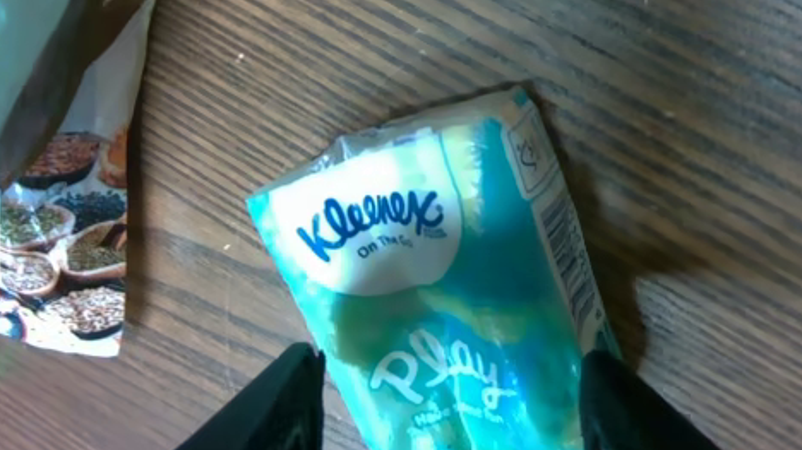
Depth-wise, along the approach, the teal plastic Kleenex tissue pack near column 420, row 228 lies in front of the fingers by 0.8 cm.
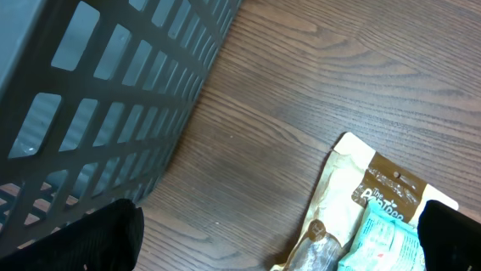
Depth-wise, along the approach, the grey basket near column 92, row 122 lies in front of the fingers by 5.6 cm.
